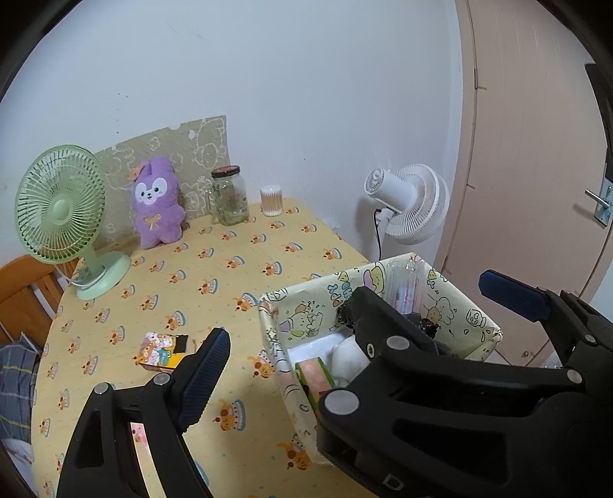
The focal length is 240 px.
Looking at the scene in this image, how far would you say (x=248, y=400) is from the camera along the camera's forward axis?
8.88 inches

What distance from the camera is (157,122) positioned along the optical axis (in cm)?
42.7

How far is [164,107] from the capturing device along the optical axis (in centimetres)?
41.3

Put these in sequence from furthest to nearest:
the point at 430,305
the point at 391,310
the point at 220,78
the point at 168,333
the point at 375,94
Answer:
the point at 375,94, the point at 220,78, the point at 168,333, the point at 430,305, the point at 391,310

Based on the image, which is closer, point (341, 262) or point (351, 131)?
point (341, 262)

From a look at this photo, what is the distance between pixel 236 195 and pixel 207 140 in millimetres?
193

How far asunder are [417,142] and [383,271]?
33.71 inches

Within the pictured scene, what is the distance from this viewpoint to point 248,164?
0.615 m

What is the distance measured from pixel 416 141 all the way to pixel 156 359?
1.075m

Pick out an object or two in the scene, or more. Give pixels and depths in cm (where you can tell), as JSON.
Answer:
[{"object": "small colourful box", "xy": [161, 351], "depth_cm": 24.2}, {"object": "yellow cartoon-print fabric bin", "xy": [303, 307], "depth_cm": 23.9}, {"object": "cotton-swab pot", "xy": [272, 201], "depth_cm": 58.4}, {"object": "green desk fan", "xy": [65, 215]}, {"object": "orange-green packet", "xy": [316, 381], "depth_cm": 18.3}, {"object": "purple plush rabbit", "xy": [155, 201], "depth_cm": 45.8}]

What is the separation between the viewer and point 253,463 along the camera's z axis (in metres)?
0.166

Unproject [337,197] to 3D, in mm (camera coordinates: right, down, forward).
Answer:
(100, -251, 809)

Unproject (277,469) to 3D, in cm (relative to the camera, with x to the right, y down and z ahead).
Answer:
(-3.0, 19.2, 16.3)

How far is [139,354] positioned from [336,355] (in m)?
0.250

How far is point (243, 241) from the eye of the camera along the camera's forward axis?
1.634 feet

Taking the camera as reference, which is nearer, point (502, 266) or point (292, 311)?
point (292, 311)

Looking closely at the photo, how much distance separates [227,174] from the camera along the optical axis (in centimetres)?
49.6

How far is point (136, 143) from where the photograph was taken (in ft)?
1.399
